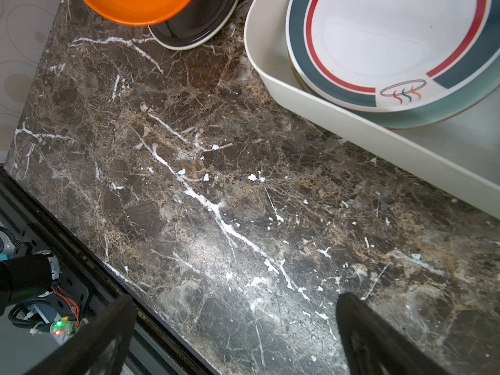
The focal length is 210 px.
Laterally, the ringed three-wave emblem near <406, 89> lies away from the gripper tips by 6.0 inches to the right.
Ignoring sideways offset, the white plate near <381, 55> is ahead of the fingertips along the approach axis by 6.5 inches.
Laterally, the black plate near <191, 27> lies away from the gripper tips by 2.2 inches to the left.
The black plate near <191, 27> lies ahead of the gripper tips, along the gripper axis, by 11.1 inches.
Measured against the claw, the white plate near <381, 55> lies right.
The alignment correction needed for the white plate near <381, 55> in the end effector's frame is 5.5 inches to the right and 4.0 inches up.
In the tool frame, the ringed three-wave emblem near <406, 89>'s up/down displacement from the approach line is 3.0 inches up.
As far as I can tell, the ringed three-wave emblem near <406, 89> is 7.3 inches from the camera.
